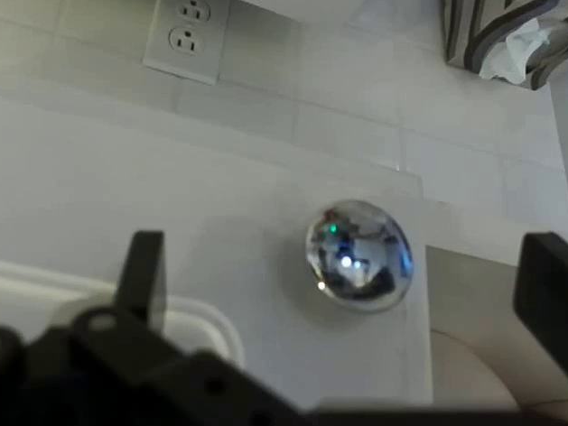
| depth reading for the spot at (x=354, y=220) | 19.4 cm |
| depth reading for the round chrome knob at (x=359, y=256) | 18.9 cm |
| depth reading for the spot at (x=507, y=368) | 34.5 cm |
